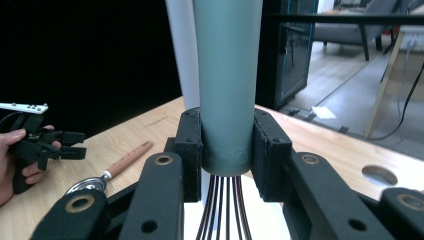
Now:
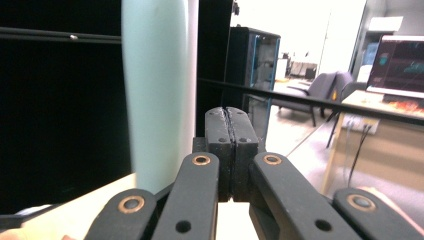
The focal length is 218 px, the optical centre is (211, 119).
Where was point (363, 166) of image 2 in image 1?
[420, 95]
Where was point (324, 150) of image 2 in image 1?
[377, 85]
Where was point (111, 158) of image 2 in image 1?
[153, 101]
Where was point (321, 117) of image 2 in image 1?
[377, 50]
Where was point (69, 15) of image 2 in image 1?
out of view
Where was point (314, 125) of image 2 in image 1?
[367, 59]
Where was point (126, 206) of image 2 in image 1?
on the gripper
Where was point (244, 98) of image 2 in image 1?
[280, 30]
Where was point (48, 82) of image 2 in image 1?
[86, 30]
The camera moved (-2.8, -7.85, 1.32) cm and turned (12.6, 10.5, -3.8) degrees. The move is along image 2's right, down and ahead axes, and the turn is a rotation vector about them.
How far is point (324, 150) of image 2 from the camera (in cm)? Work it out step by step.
Match in image 1: (377, 85)
Lens distortion: small
With the camera's turn undone = (377, 85) rotated by (-12.6, -10.5, 3.8) degrees = (321, 143)
Parallax in y = 143 - 150 = -7 px, too small to triangulate
Depth ~ 236.1 cm
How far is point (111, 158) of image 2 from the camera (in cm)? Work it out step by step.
Match in image 1: (153, 101)
Lens distortion: small
With the camera's turn undone = (153, 101) rotated by (-12.6, -10.5, 3.8) degrees = (107, 144)
Parallax in y = 144 - 158 = -14 px
Pixels from centre = 144 - 119 = 25 px
Depth = (focal length * move down - pixels from centre * move ahead) / parallax = (218 * (-7.85) - 25 * 1.32) / (-14) = (-1711.3 - 33) / (-14) = -1744.3 / (-14) = 124.6 cm
